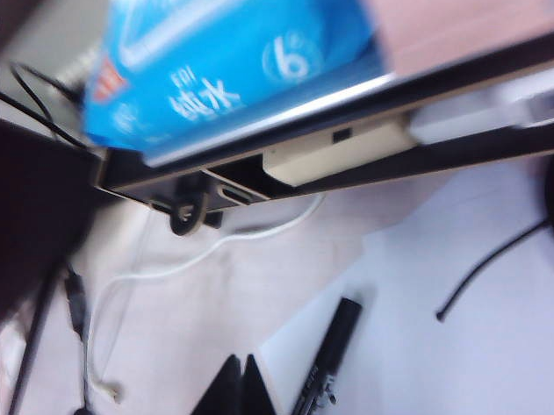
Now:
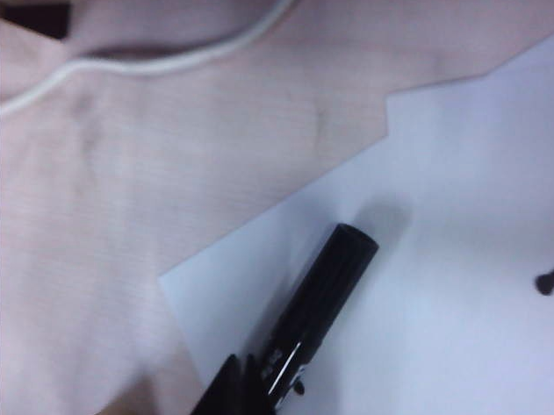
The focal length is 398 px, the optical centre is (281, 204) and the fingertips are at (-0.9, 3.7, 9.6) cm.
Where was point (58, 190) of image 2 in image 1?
[209, 305]
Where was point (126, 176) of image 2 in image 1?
[245, 291]
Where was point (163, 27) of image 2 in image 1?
[264, 217]
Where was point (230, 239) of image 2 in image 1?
[295, 318]
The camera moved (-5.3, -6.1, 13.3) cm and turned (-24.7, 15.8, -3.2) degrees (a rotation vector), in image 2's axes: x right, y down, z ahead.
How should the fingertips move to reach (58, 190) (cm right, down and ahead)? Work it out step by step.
In image 1: (209, 305)
Lens distortion: small
Corrected for the turn = (209, 305) rotated by (24.7, -15.8, 3.2) degrees = (86, 123)
Shift in y = 123 - 190 = -67 px
Pixels from centre = 123 - 204 = -81 px
Depth = (focal length * move down - pixels from centre * move ahead) / shift = (398 * (-6.1) - (-81) * 13.3) / (-67) = (-2427.8 - (-1077.3)) / (-67) = -1350.5 / (-67) = 20.2 cm
Right of the camera = (x - centre x) * depth / focal length = (58 - 281) * 20.2 / 398 = -11.3 cm
Down from the camera = (y - centre y) * depth / focal length = (190 - 204) * 20.2 / 398 = -0.7 cm
Offset = (right, down, depth) - fingertips = (-11.3, -0.7, 20.2) - (-0.9, 3.7, 9.6) = (-10.4, -4.4, 10.6) cm
Would the fingertips close on that exact spot? no
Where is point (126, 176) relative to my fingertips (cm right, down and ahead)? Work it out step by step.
In image 1: (245, 291)
Lens distortion: small
Corrected for the turn = (245, 291) rotated by (24.7, -15.8, 3.2) degrees = (126, 110)
Shift in y = 110 - 176 = -66 px
Pixels from centre = 110 - 204 = -94 px
Depth = (focal length * move down - pixels from centre * move ahead) / shift = (398 * (-6.1) - (-94) * 13.3) / (-66) = (-2427.8 - (-1250.2)) / (-66) = -1177.6 / (-66) = 17.8 cm
Right of the camera = (x - centre x) * depth / focal length = (126 - 281) * 17.8 / 398 = -6.9 cm
Down from the camera = (y - centre y) * depth / focal length = (176 - 204) * 17.8 / 398 = -1.3 cm
Offset = (right, down, depth) - fingertips = (-6.9, -1.3, 17.8) - (-0.9, 3.7, 9.6) = (-6.0, -5.0, 8.2) cm
Would the fingertips close on that exact spot? no
